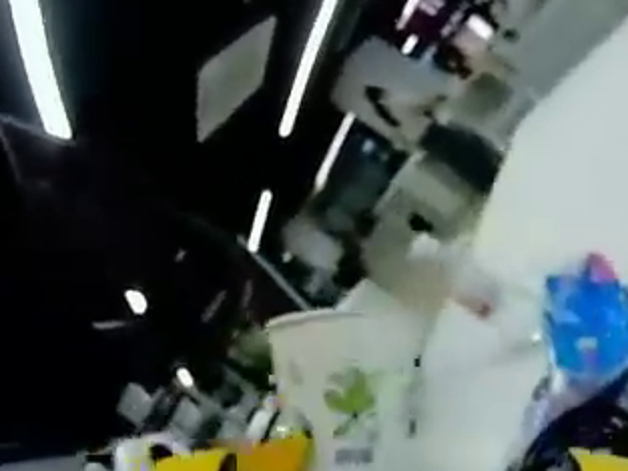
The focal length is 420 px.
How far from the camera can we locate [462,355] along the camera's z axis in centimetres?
60.0

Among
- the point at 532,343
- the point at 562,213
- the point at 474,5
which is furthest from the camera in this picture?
the point at 474,5

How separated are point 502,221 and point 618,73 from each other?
38.3 centimetres

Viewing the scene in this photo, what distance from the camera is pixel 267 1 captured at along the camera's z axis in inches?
132.59

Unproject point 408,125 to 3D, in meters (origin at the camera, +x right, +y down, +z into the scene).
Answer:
(0.839, -1.024, 3.747)

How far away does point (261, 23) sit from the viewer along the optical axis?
3207 millimetres

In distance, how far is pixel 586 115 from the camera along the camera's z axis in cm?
64.8

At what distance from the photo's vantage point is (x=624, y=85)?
54.8 centimetres

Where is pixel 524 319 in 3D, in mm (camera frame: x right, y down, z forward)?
(229, 91, 418)

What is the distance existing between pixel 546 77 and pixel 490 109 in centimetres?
163.5

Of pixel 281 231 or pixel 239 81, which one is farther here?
pixel 281 231

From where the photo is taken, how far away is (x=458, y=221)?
4334 millimetres

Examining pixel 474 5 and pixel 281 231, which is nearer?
pixel 474 5

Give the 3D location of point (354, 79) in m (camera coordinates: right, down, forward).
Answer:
(0.430, -1.879, 4.846)

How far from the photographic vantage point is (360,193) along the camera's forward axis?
5348 millimetres

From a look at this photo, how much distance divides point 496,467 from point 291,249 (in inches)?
216.31

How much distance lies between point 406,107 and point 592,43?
2.87 m

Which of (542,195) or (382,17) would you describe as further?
(382,17)

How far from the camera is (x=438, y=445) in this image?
491 mm

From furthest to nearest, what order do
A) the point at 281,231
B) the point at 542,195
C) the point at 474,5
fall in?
the point at 281,231 → the point at 474,5 → the point at 542,195

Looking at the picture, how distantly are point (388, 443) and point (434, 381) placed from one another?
19.99 inches

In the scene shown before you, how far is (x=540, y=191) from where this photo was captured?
2.220 feet

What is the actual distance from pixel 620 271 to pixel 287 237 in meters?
5.53
